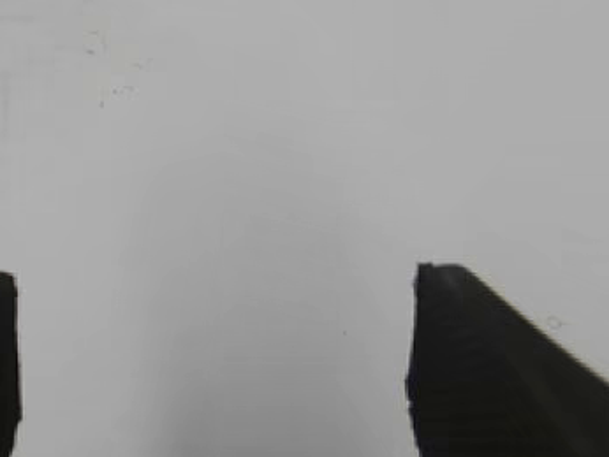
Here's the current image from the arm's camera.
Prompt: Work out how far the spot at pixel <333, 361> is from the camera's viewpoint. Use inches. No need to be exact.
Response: It's roughly 15 in from the lens.

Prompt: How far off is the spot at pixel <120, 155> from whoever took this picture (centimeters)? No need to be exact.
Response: The depth is 43 cm.

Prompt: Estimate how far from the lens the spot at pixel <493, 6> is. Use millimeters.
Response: Roughly 502 mm.

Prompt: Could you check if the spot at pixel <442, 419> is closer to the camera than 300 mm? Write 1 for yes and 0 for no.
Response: 1

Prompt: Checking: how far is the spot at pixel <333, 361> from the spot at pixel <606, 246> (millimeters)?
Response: Just about 143 mm.

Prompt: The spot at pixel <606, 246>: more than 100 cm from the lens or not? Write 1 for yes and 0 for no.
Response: 0

